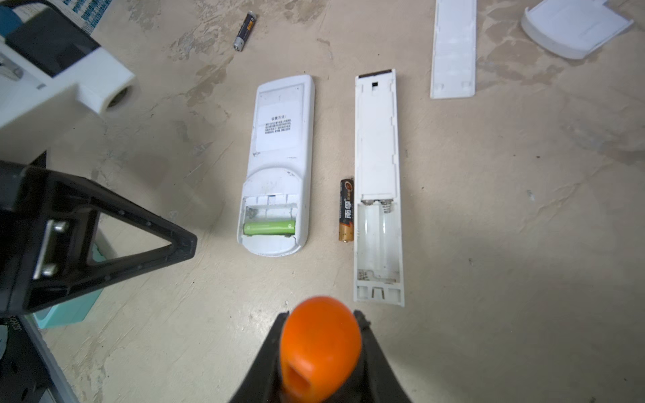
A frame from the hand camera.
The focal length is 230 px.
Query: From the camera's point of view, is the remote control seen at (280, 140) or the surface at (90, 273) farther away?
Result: The remote control seen at (280, 140)
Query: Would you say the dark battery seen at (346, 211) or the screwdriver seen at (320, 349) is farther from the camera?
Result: The dark battery
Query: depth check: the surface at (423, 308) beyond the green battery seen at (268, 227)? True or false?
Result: False
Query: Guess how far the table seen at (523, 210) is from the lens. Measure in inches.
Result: 6 inches
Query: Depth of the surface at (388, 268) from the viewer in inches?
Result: 5 inches
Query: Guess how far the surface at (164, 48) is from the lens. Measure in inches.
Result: 12 inches
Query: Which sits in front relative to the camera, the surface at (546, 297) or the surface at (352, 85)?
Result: The surface at (546, 297)
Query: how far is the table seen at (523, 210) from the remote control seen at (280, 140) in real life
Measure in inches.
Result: 7 inches
